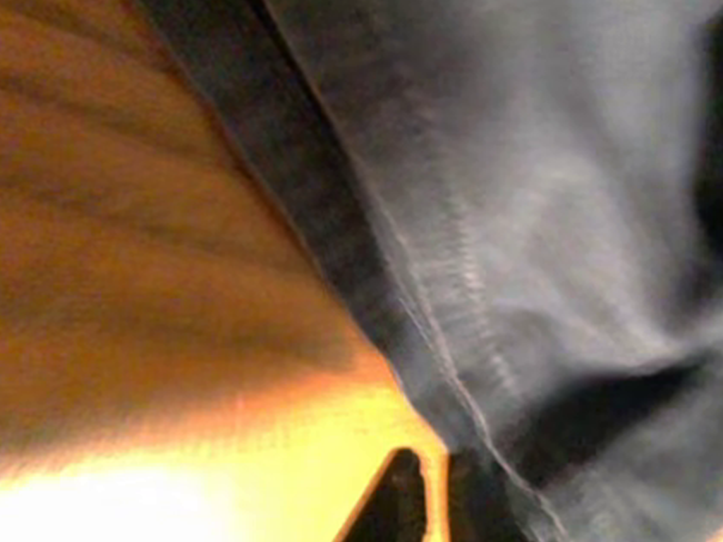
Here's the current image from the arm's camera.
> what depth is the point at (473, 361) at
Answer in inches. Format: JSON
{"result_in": 5.3}
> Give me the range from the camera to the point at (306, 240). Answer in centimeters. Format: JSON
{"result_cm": 10.4}
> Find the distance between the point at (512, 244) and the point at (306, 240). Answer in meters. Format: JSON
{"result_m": 0.054}
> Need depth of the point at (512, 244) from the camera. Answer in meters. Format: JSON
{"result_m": 0.131}
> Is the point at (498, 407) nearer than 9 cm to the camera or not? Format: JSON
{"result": false}
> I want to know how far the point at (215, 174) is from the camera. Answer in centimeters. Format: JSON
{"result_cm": 9.3}
